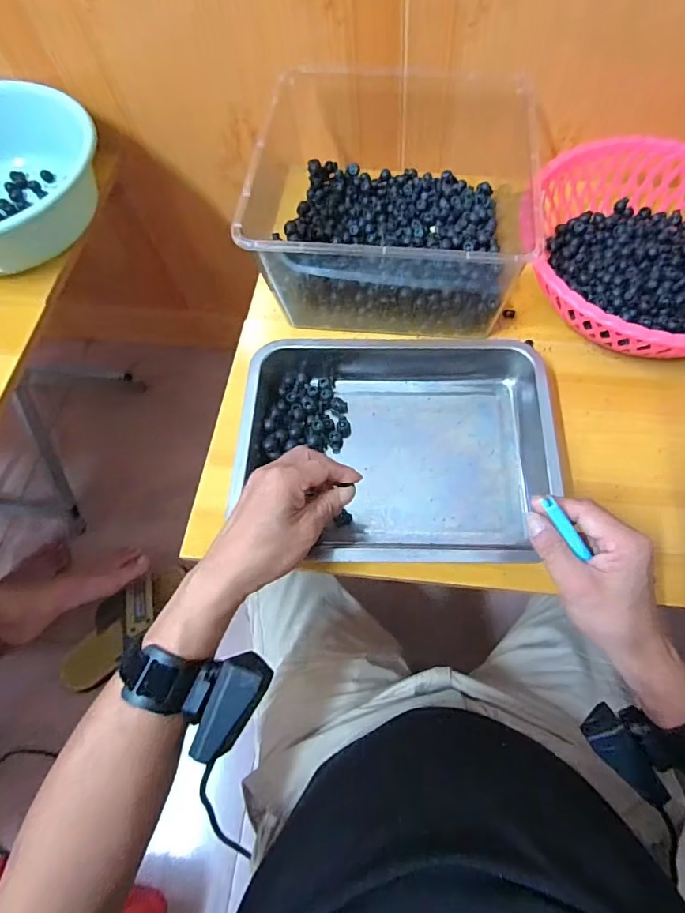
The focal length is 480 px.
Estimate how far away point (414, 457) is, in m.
0.48
